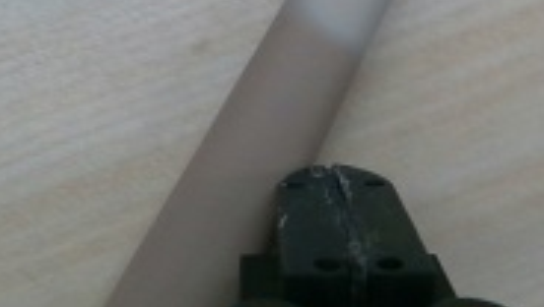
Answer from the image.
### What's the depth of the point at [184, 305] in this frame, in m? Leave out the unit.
0.096

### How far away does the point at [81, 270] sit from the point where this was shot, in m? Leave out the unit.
0.123

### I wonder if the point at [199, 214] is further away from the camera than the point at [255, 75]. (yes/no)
No.

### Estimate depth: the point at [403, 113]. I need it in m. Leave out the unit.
0.122

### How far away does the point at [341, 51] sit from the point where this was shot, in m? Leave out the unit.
0.119

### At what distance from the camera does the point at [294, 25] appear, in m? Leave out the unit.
0.119

